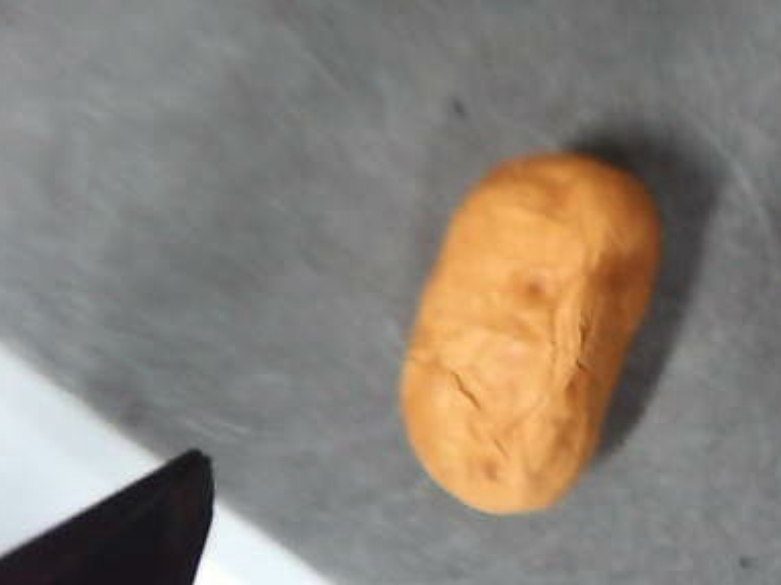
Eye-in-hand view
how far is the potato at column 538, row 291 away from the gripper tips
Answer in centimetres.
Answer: The potato at column 538, row 291 is located 8.9 cm from the end effector's fingertips.
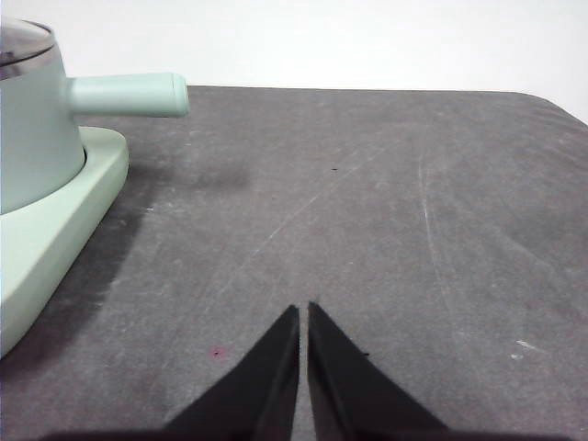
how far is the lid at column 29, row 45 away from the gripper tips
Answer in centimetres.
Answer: The lid at column 29, row 45 is located 25.5 cm from the end effector's fingertips.
